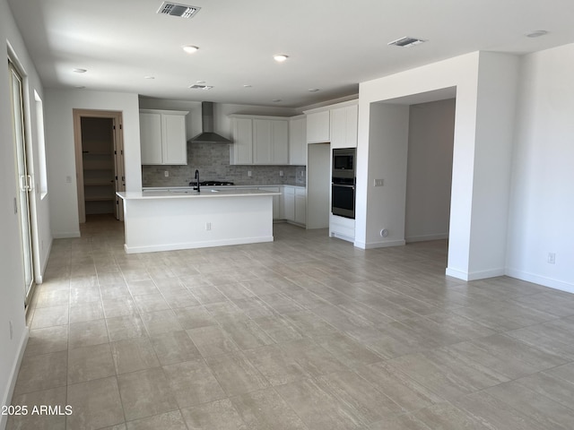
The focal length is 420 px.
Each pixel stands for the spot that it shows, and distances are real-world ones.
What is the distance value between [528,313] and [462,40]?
107 inches

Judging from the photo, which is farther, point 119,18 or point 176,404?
point 119,18

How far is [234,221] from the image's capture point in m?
6.93

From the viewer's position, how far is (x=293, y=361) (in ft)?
9.51

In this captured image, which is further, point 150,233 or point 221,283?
point 150,233

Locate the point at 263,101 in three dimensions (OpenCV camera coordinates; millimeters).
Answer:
(-495, -2361, 8758)

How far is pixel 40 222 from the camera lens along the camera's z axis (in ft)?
17.5

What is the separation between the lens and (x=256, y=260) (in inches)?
232

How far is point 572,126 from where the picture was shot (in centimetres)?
443

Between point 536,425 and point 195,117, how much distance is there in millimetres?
8090

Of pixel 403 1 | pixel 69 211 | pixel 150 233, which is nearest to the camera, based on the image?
pixel 403 1

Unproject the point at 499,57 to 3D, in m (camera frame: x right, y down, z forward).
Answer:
(2.37, -1.76, 4.71)

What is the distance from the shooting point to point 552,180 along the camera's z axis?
4641mm

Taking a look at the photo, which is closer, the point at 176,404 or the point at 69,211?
the point at 176,404

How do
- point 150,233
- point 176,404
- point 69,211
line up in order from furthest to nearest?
point 69,211, point 150,233, point 176,404

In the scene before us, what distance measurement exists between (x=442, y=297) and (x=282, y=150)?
19.2ft

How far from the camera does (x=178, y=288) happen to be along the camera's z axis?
4578 millimetres

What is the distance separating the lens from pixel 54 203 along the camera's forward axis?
24.4 ft

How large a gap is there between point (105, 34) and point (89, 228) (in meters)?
5.28

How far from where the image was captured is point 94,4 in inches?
128

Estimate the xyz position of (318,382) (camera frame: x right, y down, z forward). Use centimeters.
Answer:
(20, 105, 262)

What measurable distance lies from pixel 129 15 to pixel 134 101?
4532 millimetres

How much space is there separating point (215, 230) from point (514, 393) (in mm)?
5039
